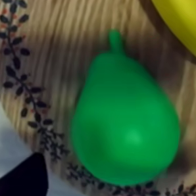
the pear at [125, 123] width, estimated: 7 cm
